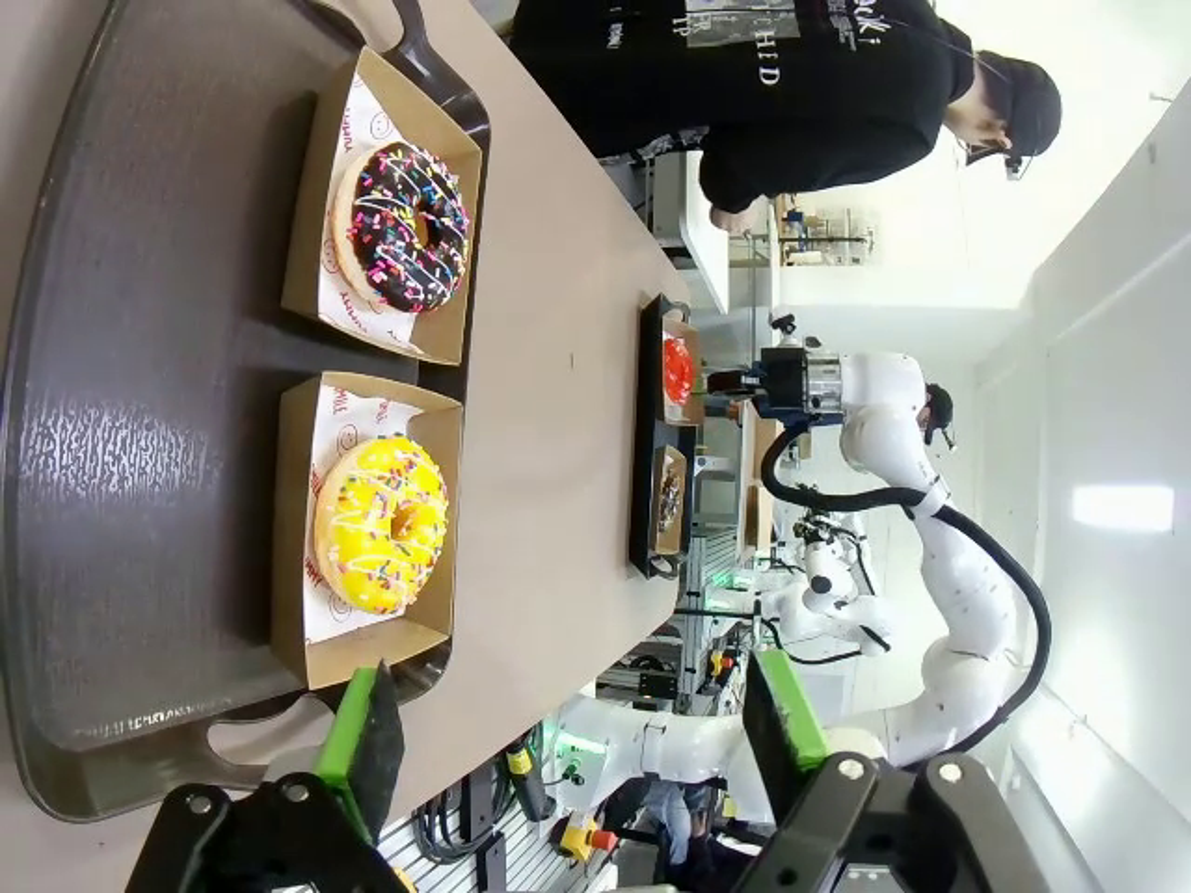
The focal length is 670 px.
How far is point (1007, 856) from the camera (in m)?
0.07
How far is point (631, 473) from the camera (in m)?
0.87
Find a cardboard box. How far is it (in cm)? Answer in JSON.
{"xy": [324, 661], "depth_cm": 30.5}
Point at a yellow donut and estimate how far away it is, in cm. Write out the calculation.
Location: (382, 501)
Edge pixels: (381, 438), (381, 613)
Size in pixels = 613 − 438 = 175 px
Actual size ≈ 9.0 cm
Distance = focal length × actual size ÷ size in pixels = 670 × 9.0 ÷ 175 = 34.5 cm
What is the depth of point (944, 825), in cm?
7.7
